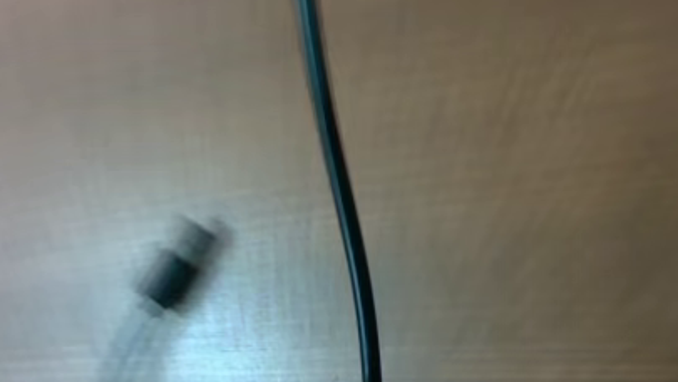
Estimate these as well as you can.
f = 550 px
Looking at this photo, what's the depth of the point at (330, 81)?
19.5cm

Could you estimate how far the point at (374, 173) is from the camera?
17.8cm

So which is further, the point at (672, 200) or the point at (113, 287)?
the point at (113, 287)

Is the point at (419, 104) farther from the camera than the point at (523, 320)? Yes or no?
yes

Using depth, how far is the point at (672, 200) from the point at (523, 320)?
5.0cm

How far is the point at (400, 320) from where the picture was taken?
16.1cm

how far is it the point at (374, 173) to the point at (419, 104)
2.7cm

